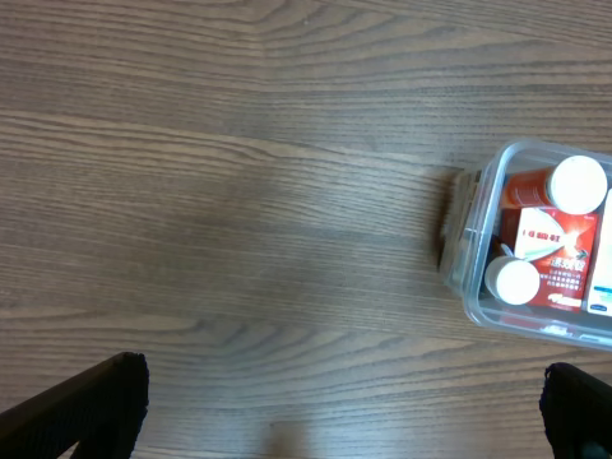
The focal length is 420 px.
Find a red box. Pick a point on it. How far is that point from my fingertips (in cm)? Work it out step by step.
Where the fingertips would meet: at (339, 377), depth ≈ 9.5 cm
Red box: at (547, 235), depth ≈ 34.7 cm
Ahead = object depth - fingertip depth = 34.7 - 9.5 = 25.2 cm
Right of the fingertips ≈ 17.2 cm
Down from the fingertips ≈ -3.0 cm
Distance = √(ahead² + right² + down²) = √(25.2² + 17.2² + (-3.0)²) = 30.7 cm
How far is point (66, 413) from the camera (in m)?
0.068
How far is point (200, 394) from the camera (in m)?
0.367
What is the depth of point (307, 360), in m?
0.374
